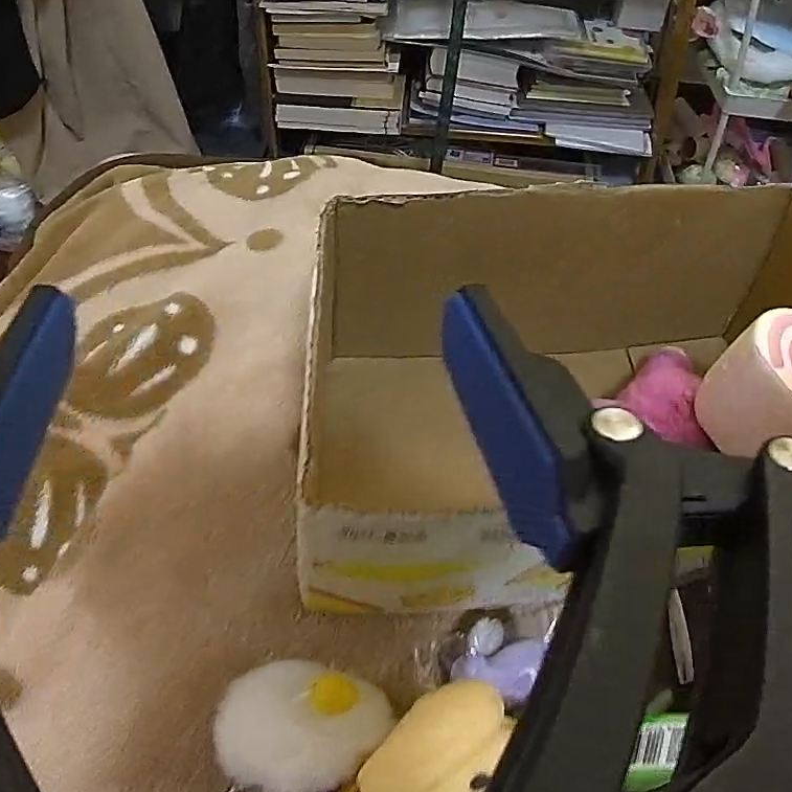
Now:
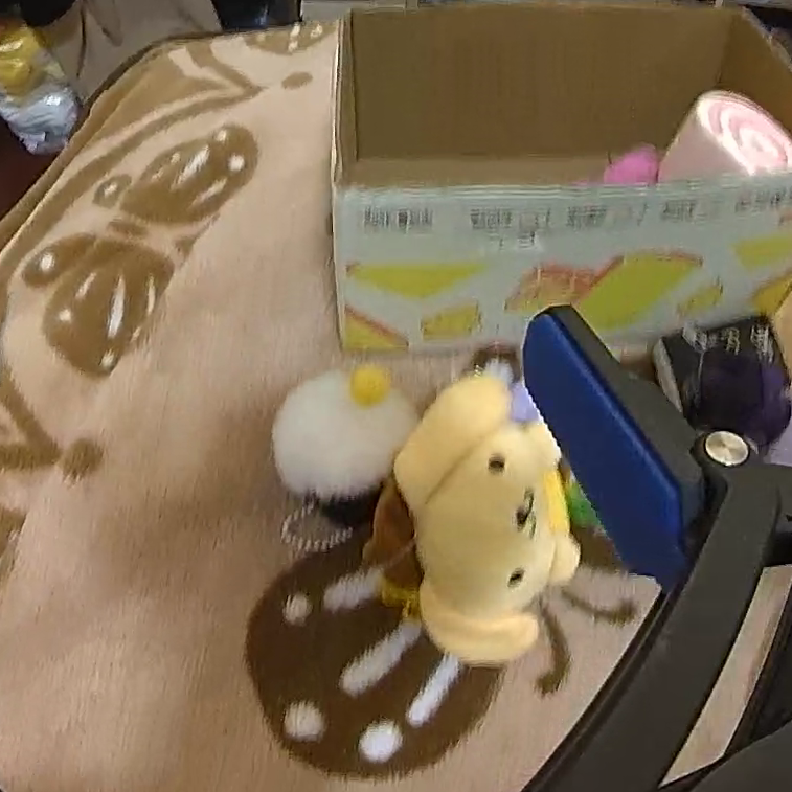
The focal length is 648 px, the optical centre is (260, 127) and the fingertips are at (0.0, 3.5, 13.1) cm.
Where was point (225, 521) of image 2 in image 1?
[158, 784]
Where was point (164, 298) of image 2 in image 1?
[95, 515]
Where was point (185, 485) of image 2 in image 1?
[114, 743]
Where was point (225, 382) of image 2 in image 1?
[161, 638]
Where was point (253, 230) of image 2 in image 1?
[204, 438]
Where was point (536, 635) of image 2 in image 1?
out of view
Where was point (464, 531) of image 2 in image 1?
out of view
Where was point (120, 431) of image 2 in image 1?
[42, 669]
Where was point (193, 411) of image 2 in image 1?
[122, 668]
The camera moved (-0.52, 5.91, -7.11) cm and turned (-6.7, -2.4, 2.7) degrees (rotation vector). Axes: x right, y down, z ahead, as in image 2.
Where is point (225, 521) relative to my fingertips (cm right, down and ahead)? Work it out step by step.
Same point in image 1: (158, 784)
Lens distortion: too large to triangulate
Depth by eye ≈ 24.5 cm
Right of the camera ≈ -1.5 cm
Down from the camera ≈ 17.3 cm
From the fingertips = (right, down, depth) - fingertips = (-1.5, 17.3, 24.5) - (0.0, 3.5, 13.1) = (-1.5, 13.8, 11.4) cm
Between the fingers? no
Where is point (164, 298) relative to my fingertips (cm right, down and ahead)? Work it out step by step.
Same point in image 1: (95, 515)
Lens distortion: too large to triangulate
Depth by eye ≈ 35.0 cm
Right of the camera ≈ -5.3 cm
Down from the camera ≈ 9.6 cm
From the fingertips = (right, down, depth) - fingertips = (-5.3, 9.6, 35.0) - (0.0, 3.5, 13.1) = (-5.3, 6.1, 21.9) cm
Between the fingers? no
